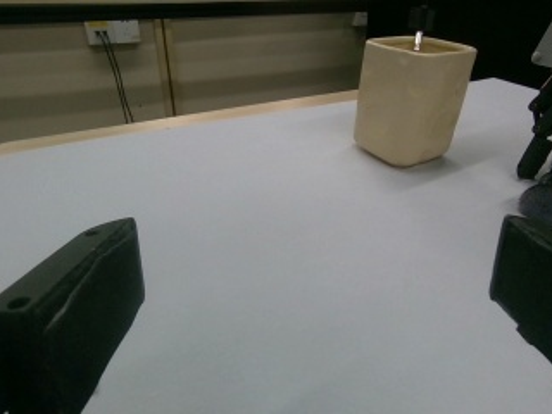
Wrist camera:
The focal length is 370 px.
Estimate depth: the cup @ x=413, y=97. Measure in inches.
Looks like 12.7 in.
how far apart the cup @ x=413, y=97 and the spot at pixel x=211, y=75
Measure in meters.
I get 1.361 m.
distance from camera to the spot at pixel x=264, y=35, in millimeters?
Roughly 1578 mm.
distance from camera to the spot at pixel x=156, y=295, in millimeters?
It's 221 mm away.
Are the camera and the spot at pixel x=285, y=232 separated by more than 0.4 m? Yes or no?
No.
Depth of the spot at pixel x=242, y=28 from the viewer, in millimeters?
It's 1516 mm away.
